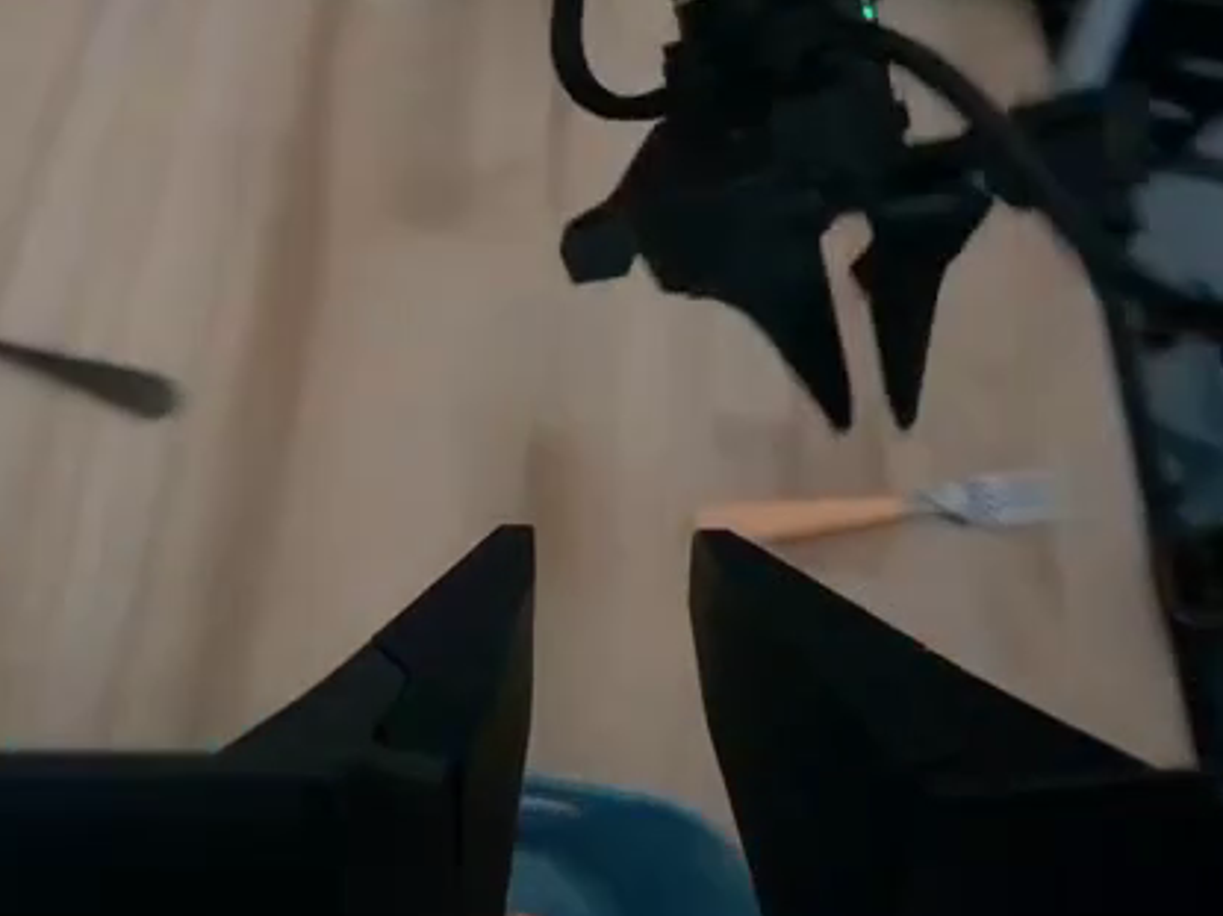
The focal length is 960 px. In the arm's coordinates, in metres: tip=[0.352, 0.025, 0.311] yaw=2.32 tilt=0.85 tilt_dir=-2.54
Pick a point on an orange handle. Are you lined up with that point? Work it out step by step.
Orange handle: at (808, 519)
Where the gripper would land, going straight down: (448, 822)
Offset right in the picture ~ 0.169 m
Offset up in the picture ~ 0.138 m
Picture right, in the arm's axes = (cos(yaw), sin(yaw)) = (cos(2.32), sin(2.32)) = (-0.681, 0.732)
Picture up, in the arm's axes = (-sin(yaw), cos(yaw)) = (-0.732, -0.681)
Move = offset right * picture right + offset up * picture up = 0.169 * (-0.681, 0.732) + 0.138 * (-0.732, -0.681) = (-0.216, 0.030) m
Target = tip + move = (0.352, 0.025) + (-0.216, 0.030) = (0.136, 0.055) m
Distance to move = sqrt((-0.216)**2 + 0.030**2) = 0.218 m
Lined up (within 0.02 m)? 0.218 >= 0.02, so no
